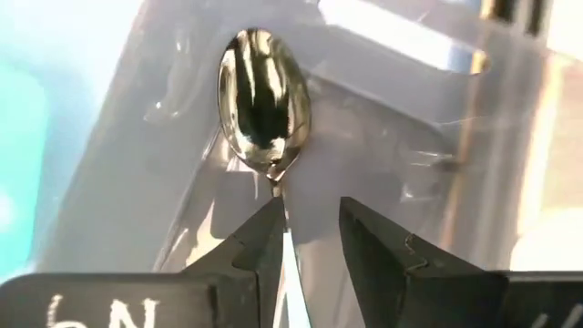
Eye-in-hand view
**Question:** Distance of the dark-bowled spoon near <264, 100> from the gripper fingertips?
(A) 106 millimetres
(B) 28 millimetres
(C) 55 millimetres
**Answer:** (C)

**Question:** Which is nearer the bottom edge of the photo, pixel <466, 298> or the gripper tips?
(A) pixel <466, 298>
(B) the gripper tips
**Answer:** (A)

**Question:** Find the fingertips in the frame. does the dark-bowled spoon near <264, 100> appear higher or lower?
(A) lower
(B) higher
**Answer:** (B)

